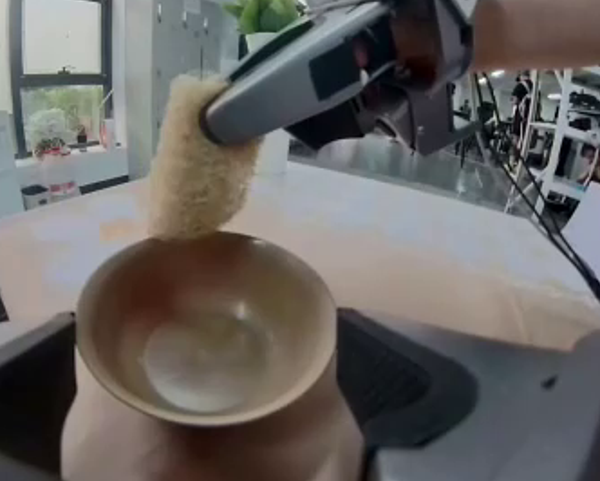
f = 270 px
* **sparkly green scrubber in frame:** N.
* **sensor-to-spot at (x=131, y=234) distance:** 23 cm.
